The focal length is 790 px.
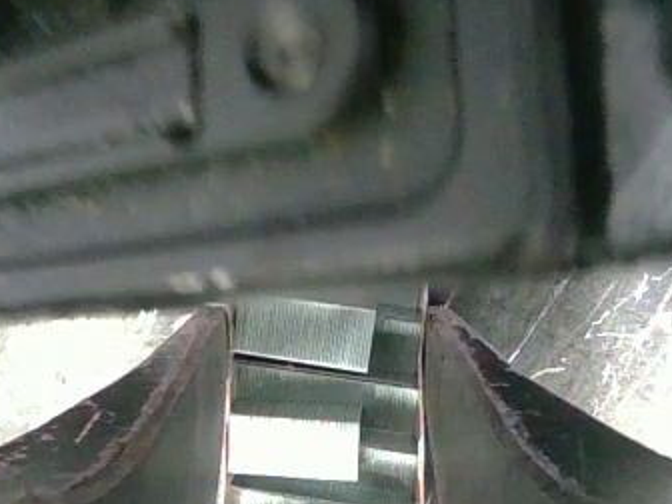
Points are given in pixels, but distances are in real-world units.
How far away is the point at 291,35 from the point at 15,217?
0.075 feet

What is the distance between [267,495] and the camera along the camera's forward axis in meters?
0.157

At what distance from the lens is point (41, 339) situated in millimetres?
163

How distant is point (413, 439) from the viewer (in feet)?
0.504

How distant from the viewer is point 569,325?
0.151 metres

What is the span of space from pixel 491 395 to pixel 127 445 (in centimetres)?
4.5

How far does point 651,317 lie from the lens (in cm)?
14.9

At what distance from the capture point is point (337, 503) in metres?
0.155

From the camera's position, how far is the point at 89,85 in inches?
1.87

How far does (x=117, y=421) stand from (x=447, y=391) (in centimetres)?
4.8

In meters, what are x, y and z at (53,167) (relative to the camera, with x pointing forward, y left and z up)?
(0.049, 0.018, 0.005)

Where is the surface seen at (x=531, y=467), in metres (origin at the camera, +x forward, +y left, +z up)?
(0.077, -0.019, -0.021)

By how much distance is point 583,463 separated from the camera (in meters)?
0.079

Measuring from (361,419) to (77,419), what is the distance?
6.7 centimetres

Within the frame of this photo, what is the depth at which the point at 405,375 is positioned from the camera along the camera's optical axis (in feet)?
0.494

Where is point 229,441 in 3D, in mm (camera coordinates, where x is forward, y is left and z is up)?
(152, 21, -36)

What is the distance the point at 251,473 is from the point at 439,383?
0.049 metres
